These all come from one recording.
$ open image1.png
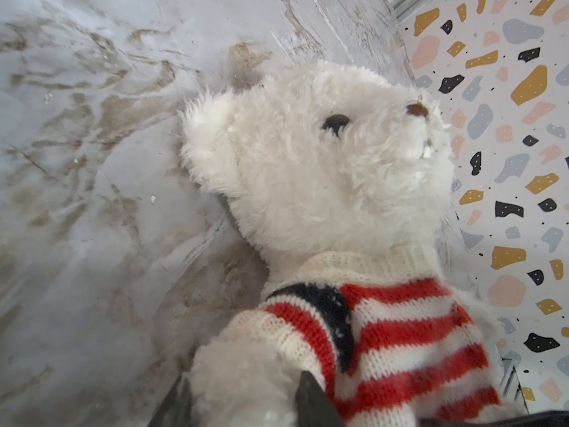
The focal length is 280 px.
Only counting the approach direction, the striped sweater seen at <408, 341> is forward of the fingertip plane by 1.8 centimeters.
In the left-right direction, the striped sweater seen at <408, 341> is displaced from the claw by 6.5 centimeters to the right.
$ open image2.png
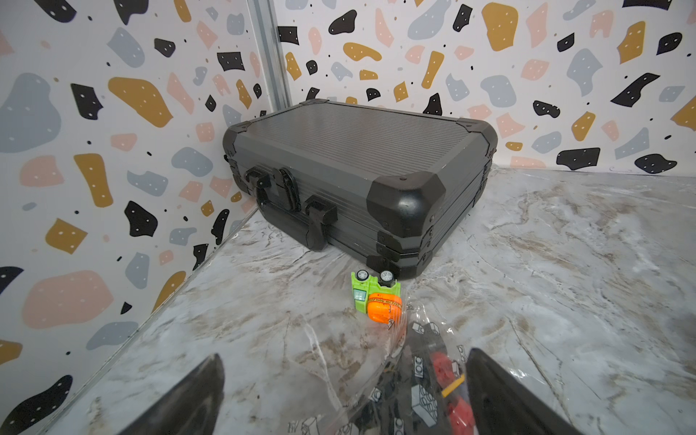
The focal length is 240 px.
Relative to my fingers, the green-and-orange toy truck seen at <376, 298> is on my right.
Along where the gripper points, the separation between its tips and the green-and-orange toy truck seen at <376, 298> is 10.2 centimeters.
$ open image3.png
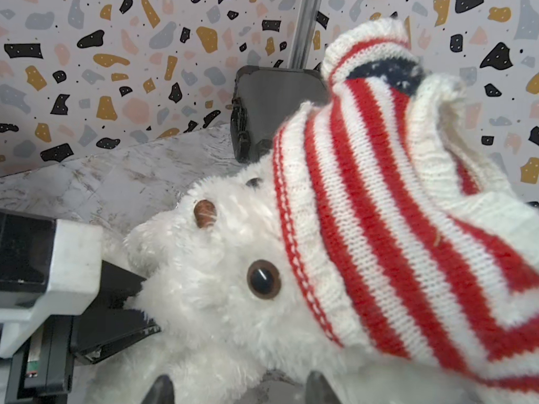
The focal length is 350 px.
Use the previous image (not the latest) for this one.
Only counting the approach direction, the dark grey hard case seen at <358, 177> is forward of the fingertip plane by 15.9 centimeters.
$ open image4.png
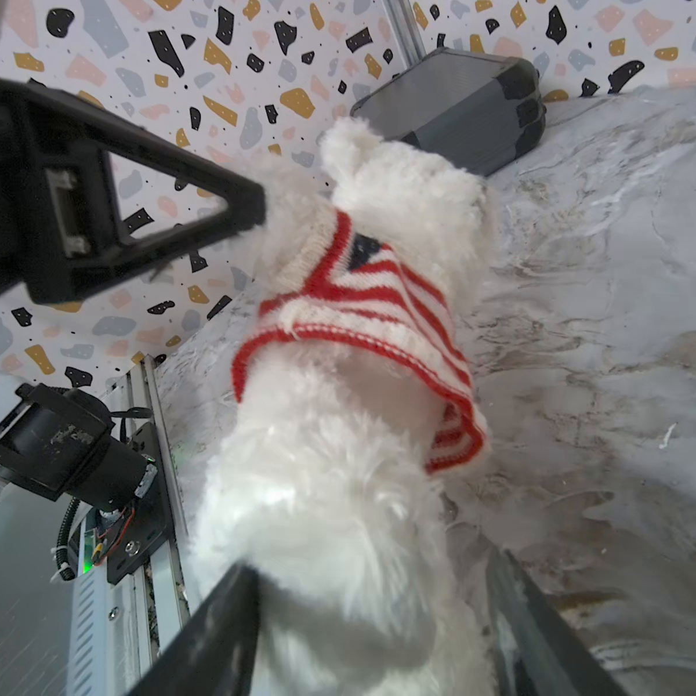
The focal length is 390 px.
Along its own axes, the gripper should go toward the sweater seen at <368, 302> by 0.0 centimeters to the left and 2.7 centimeters up.
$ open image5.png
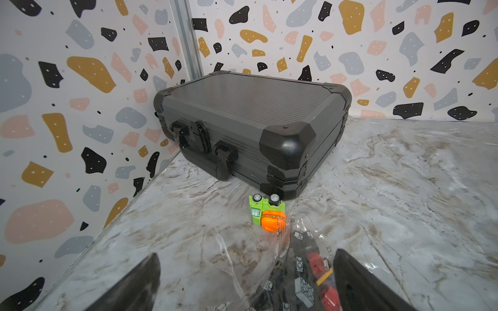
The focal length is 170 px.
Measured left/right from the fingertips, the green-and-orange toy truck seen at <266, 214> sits 2.7 centimeters to the right.
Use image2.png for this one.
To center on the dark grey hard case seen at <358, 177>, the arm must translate right.
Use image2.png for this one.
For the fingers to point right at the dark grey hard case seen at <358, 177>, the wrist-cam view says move up.
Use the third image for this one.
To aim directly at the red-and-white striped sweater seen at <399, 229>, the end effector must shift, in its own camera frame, up.
